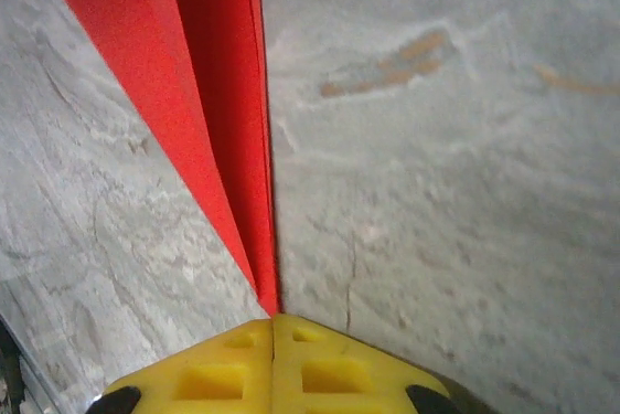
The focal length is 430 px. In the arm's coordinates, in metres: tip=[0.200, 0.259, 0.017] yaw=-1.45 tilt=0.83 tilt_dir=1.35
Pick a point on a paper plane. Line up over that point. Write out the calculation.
Paper plane: at (212, 76)
Spot straight below the gripper: (286, 331)
Offset right in the image ~ -0.016 m
Offset up in the image ~ 0.056 m
Image right, in the arm's axes = (cos(yaw), sin(yaw)) = (cos(-1.45), sin(-1.45)) = (0.121, -0.993)
Image up, in the arm's axes = (-sin(yaw), cos(yaw)) = (0.993, 0.121)
Move = offset right * image right + offset up * image up = -0.016 * (0.121, -0.993) + 0.056 * (0.993, 0.121) = (0.054, 0.023) m
New position = tip + move = (0.200, 0.259) + (0.054, 0.023) = (0.254, 0.282) m
Distance to move = sqrt(0.054**2 + 0.023**2) = 0.059 m
Already lined up (within 0.02 m)? 0.059 >= 0.02, so no
